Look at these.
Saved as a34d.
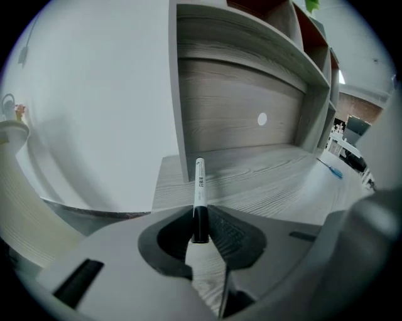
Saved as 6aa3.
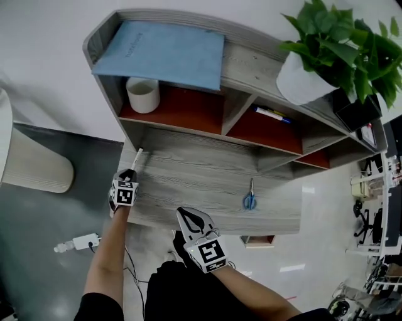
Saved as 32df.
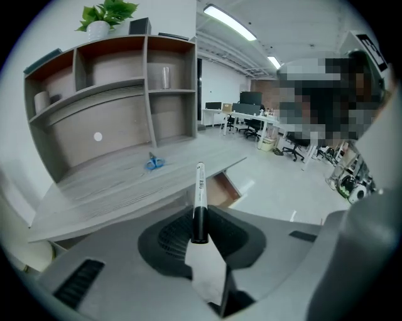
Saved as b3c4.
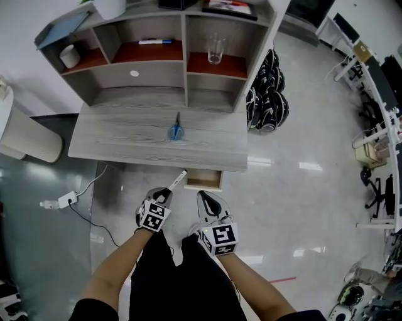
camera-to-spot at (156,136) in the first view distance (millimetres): 271
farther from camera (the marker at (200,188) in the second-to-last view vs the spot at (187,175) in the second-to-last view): spot at (187,175) in the second-to-last view
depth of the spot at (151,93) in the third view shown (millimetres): 356
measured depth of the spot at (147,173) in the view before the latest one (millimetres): 288
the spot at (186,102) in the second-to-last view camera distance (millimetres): 537
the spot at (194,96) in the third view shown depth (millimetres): 457
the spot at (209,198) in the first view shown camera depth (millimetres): 169
